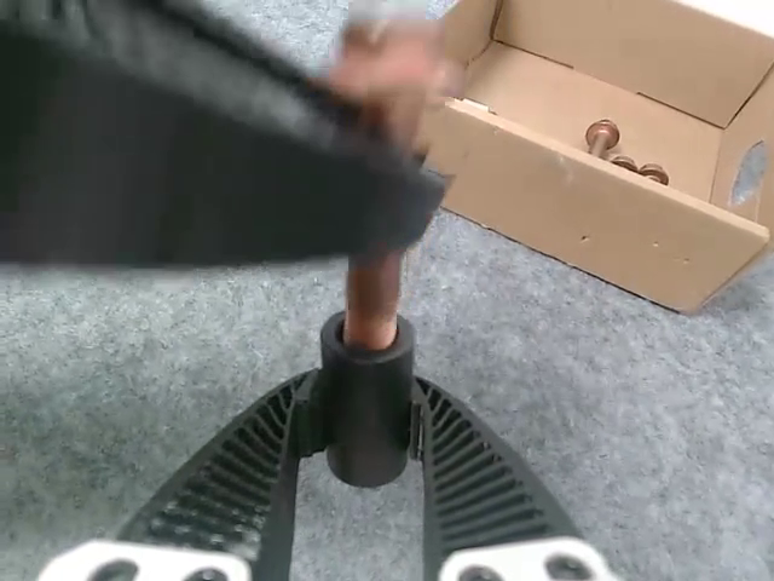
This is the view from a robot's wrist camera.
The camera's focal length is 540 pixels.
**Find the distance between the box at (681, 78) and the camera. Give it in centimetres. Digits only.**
38.0

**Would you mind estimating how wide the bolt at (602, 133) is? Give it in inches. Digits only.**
0.8

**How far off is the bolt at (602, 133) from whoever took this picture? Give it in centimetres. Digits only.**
35.0

